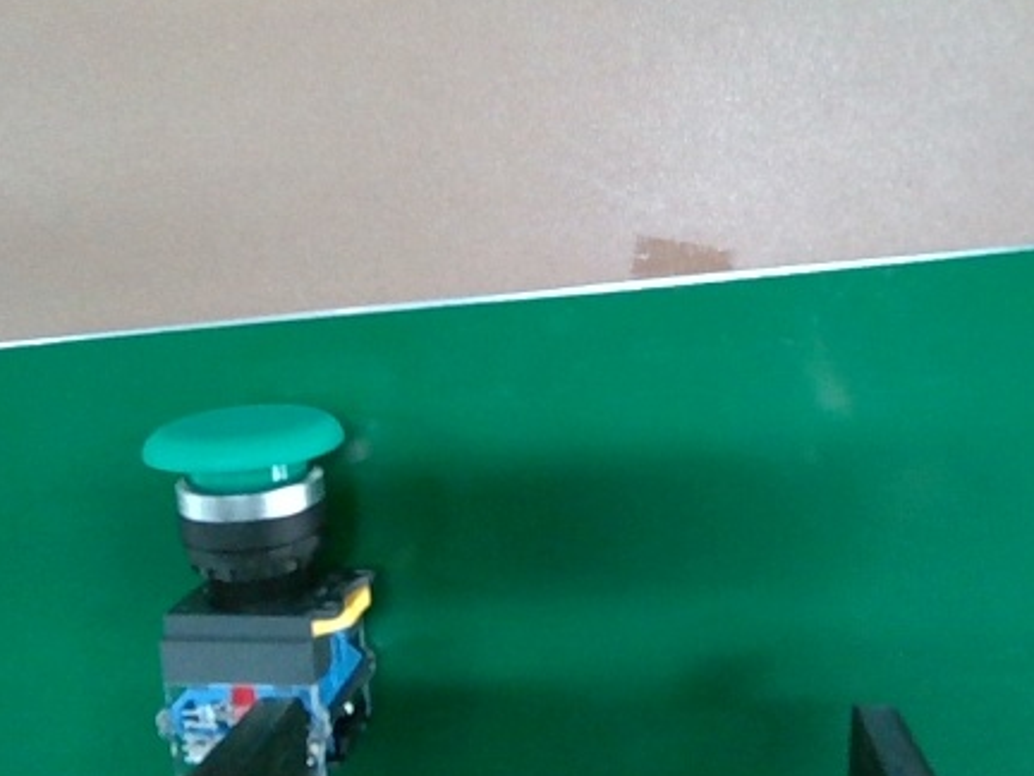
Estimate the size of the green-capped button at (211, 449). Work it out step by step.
Actual size: about 4.1 cm
Edges: (144, 449), (333, 449)
Size in pixels = 333 - 144 = 189 px
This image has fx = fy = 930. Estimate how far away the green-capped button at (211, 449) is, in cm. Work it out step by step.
Distance from the camera = focal length * actual size / size in pixels = 930 * 4.1 / 189 = 20.2 cm
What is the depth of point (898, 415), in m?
0.203
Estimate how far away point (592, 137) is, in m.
0.270
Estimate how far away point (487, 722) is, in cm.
21.3
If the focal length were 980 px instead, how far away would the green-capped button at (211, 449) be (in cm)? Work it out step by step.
Distance from the camera = focal length * actual size / size in pixels = 980 * 4.1 / 189 = 21.3 cm
